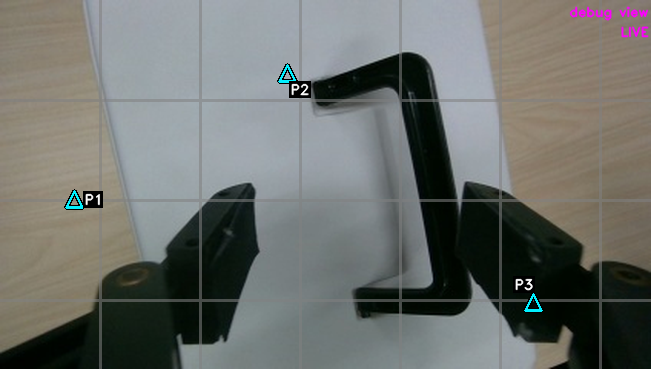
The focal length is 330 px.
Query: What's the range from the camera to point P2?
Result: 14.6 cm
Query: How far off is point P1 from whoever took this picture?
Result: 25.9 cm
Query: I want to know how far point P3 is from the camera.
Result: 7.2 cm
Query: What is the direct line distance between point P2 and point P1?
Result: 22.1 cm
